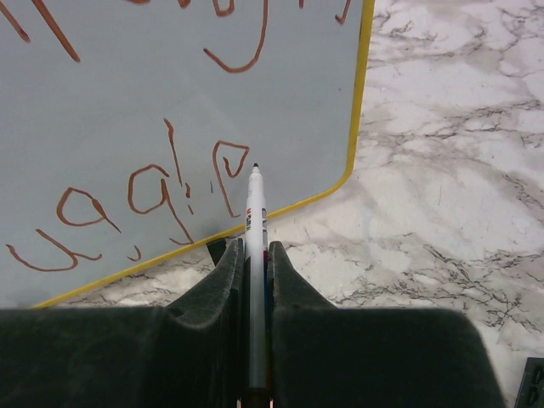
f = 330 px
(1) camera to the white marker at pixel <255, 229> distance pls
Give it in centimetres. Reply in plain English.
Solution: Its depth is about 14.8 centimetres.
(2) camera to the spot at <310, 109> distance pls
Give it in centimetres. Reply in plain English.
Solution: Its depth is about 20.5 centimetres.
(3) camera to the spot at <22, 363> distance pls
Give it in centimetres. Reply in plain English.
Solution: Its depth is about 3.1 centimetres.
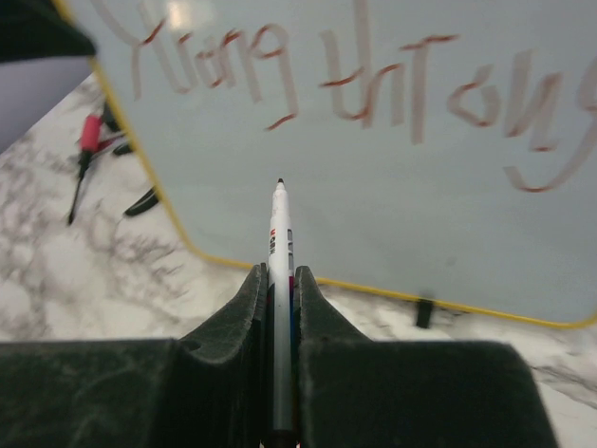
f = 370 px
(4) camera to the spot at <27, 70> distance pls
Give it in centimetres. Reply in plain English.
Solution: Its depth is about 59.4 centimetres.
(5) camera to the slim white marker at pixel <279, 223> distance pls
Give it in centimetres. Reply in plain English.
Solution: Its depth is about 16.2 centimetres.
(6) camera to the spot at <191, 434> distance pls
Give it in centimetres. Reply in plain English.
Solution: Its depth is about 4.5 centimetres.
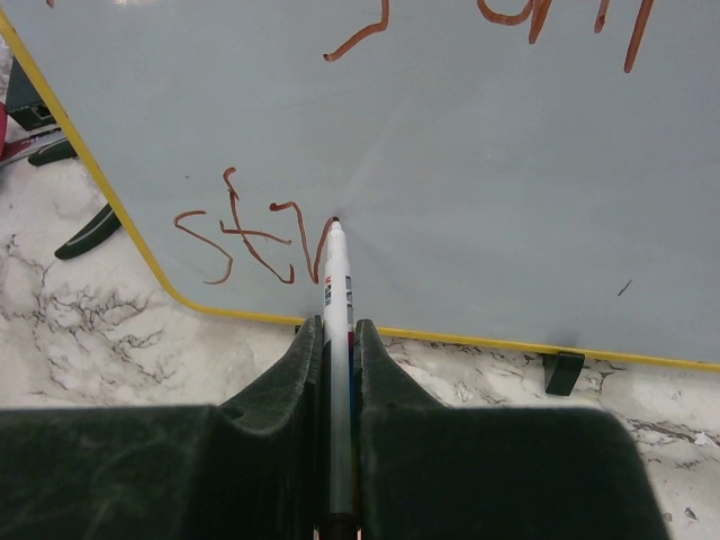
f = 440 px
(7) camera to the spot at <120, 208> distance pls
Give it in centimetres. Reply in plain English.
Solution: Its depth is about 21.8 centimetres.
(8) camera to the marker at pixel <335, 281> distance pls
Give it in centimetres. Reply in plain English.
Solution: Its depth is about 15.7 centimetres.
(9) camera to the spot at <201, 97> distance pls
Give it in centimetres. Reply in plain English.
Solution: Its depth is about 16.3 centimetres.
